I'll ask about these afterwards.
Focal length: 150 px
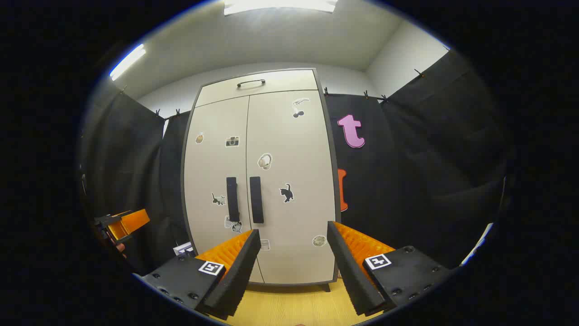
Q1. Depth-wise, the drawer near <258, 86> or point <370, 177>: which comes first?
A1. drawer near <258, 86>

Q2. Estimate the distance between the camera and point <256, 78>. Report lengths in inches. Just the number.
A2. 18.8

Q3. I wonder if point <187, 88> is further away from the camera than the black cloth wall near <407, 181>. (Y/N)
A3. Y

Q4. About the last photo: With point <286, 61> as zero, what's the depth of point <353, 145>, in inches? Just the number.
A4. -32.1

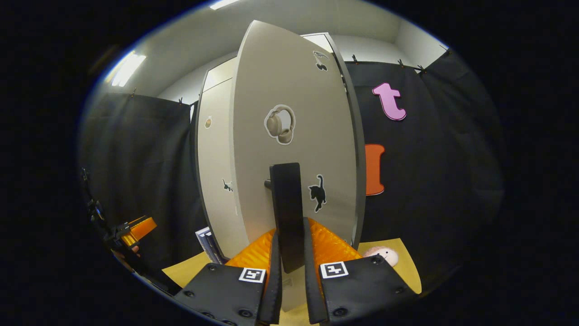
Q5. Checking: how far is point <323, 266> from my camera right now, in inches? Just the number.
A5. 2.7

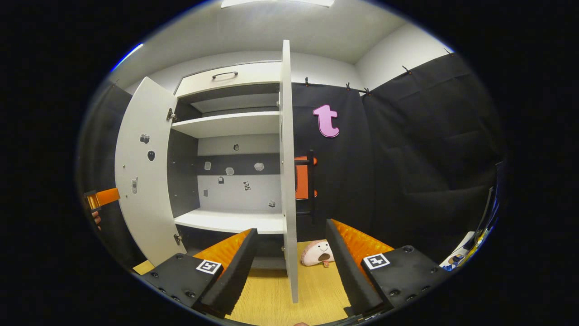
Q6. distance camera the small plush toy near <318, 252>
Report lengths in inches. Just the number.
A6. 16.7

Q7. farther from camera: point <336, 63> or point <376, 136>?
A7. point <336, 63>

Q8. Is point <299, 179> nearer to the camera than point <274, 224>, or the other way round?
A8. point <274, 224>

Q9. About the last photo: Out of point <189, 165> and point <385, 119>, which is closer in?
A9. point <189, 165>

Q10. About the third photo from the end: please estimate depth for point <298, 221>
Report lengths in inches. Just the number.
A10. 15.4

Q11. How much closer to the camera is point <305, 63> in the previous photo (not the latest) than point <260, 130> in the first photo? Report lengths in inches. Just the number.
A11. 10.6

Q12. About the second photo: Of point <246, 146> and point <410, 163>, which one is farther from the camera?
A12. point <410, 163>

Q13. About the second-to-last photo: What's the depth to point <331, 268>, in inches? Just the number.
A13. 2.6

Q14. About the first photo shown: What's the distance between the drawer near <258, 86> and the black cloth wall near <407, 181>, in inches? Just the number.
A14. 32.2

